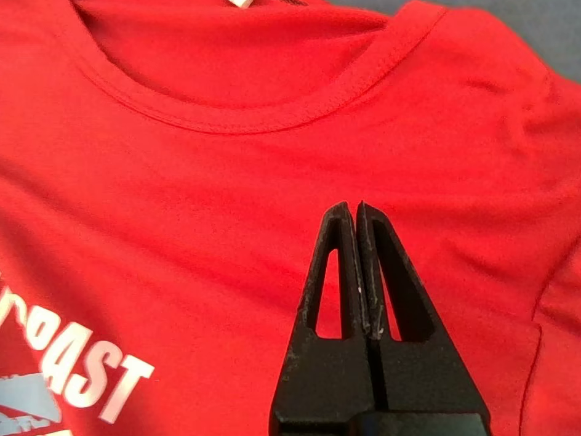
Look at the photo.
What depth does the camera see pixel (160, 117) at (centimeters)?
about 19.8cm
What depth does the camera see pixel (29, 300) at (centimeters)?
about 17.5cm
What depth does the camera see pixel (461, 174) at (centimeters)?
about 17.2cm
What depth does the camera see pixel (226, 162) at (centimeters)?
about 19.1cm
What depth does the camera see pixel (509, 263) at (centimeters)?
about 16.2cm
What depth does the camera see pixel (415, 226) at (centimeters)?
about 17.2cm
